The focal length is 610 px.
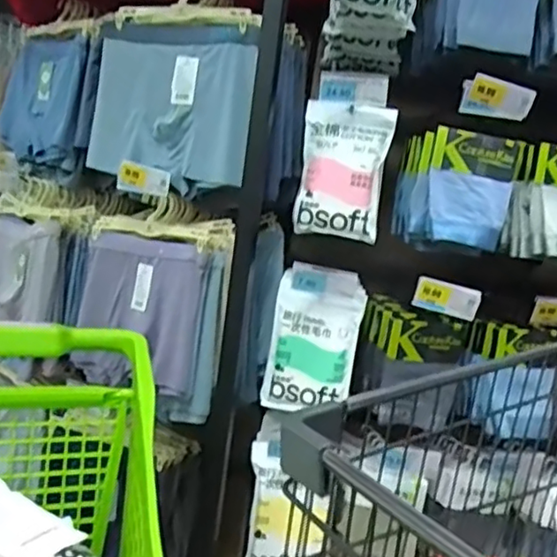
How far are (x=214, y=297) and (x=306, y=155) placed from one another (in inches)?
11.32

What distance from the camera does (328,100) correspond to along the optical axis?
3.234ft

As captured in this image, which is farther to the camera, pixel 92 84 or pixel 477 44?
pixel 92 84

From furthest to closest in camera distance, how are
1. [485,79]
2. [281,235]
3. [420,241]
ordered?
[281,235]
[420,241]
[485,79]

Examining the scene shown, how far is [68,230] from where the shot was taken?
4.111 ft

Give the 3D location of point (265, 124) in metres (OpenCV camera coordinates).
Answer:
(-0.022, -0.254, 1.006)

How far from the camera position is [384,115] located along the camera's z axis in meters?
1.020

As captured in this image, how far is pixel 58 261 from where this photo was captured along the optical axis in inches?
49.43

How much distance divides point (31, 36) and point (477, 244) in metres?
1.230

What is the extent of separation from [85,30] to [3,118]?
0.345m

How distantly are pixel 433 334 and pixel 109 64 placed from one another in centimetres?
79.2

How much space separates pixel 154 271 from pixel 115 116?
0.313 meters

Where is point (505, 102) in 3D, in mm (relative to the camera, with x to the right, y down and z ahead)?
(354, -274, 965)

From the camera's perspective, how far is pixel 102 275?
1196mm

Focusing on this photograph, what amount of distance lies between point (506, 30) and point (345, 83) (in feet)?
0.964

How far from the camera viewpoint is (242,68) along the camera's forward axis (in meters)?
1.031

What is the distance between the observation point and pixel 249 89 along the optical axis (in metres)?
1.024

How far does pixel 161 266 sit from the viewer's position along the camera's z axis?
1078 millimetres

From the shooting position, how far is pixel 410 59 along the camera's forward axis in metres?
1.180

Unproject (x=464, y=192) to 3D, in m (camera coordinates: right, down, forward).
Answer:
(0.299, -0.138, 0.992)

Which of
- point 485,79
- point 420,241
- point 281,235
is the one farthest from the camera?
point 281,235

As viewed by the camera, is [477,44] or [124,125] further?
[124,125]
